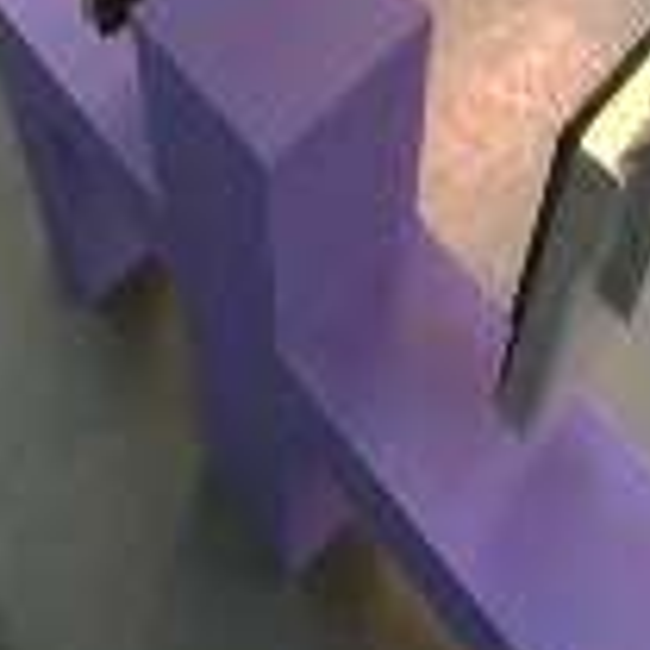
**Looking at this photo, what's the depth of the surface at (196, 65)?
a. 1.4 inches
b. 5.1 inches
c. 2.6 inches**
b.

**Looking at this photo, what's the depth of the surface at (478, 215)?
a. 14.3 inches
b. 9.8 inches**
b.

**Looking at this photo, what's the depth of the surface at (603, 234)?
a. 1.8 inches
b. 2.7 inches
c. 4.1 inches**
c.

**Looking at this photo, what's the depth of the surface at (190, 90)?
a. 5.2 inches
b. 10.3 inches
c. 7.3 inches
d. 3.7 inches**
a.

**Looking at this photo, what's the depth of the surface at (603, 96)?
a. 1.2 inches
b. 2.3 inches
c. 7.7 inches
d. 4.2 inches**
d.

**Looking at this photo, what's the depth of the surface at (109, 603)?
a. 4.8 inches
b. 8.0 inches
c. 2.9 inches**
b.

